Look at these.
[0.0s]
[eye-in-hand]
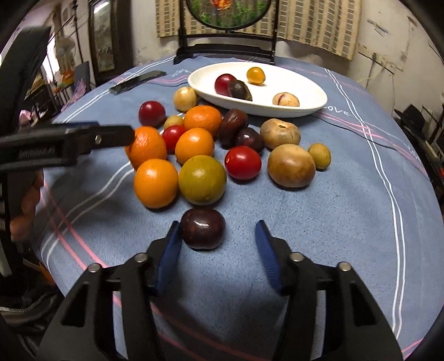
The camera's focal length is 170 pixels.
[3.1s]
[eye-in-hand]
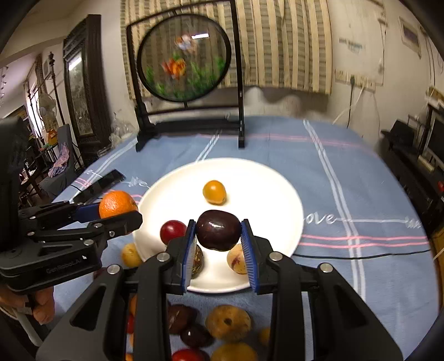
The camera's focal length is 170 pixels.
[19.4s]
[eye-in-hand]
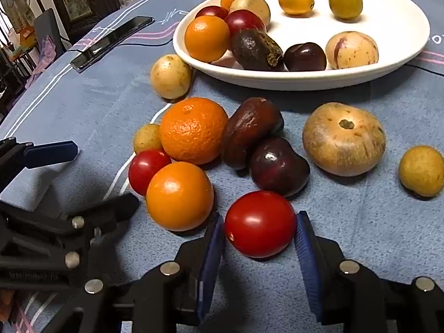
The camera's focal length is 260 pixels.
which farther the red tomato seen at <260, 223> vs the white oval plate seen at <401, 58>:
white oval plate
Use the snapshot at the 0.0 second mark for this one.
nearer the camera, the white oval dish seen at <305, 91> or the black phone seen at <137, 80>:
white oval dish
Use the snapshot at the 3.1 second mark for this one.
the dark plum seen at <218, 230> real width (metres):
0.029
